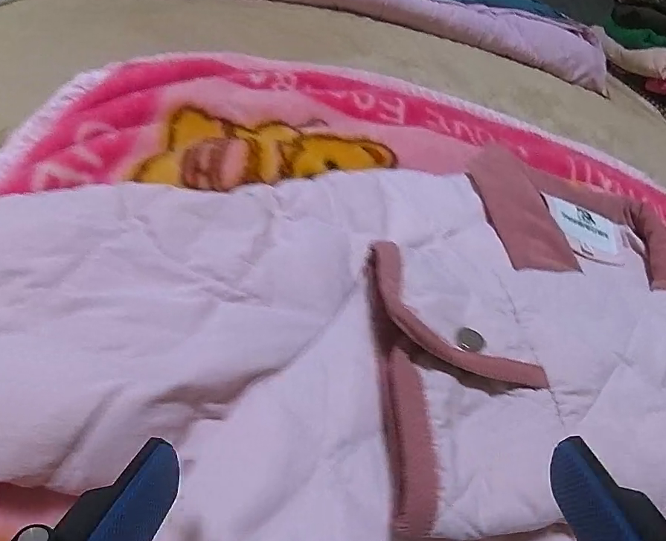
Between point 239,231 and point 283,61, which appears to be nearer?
point 239,231

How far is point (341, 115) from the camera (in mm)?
453

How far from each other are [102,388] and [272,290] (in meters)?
0.10

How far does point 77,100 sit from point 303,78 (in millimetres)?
249

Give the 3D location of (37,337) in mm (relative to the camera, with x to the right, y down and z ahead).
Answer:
(-127, 25, 165)

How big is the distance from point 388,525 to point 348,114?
15.57 inches

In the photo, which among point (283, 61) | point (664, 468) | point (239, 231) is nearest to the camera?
point (664, 468)

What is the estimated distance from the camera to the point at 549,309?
0.694ft

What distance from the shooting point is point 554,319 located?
0.21 meters

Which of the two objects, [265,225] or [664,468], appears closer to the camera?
[664,468]

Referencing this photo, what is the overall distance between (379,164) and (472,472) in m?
0.30

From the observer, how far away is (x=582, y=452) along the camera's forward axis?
94mm

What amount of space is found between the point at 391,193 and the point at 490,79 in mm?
614

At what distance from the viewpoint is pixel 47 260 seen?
7.88 inches

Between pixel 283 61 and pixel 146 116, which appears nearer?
pixel 146 116

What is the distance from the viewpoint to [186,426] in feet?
0.55

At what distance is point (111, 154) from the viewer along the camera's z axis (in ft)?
1.09

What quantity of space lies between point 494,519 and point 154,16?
0.92 m

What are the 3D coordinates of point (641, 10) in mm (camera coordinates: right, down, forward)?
(1083, -992, 1183)

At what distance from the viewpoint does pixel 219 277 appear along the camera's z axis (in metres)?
0.22

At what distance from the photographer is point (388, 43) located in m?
0.80

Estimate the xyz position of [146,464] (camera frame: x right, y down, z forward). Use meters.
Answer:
(-0.044, 0.044, 0.093)

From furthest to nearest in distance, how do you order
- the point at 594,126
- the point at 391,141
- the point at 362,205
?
the point at 594,126, the point at 391,141, the point at 362,205
